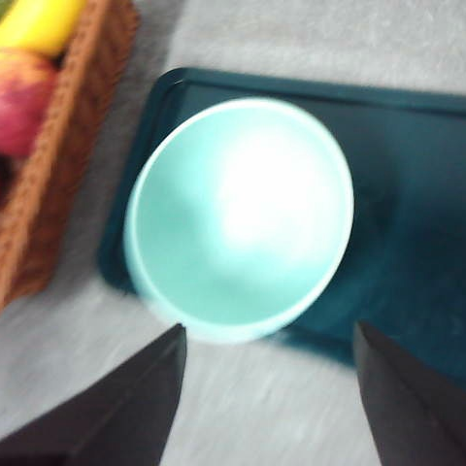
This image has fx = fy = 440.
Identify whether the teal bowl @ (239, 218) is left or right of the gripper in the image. Left.
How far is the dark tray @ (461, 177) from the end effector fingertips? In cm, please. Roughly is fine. Distance is 17 cm.
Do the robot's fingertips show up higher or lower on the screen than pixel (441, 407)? The robot's fingertips are higher in the shot.
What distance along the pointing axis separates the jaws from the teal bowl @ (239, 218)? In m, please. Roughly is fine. 0.16 m.
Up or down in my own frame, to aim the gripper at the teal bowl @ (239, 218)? It's down in the gripper's frame.
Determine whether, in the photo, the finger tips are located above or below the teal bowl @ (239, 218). The finger tips appear below the teal bowl @ (239, 218) in the photo.
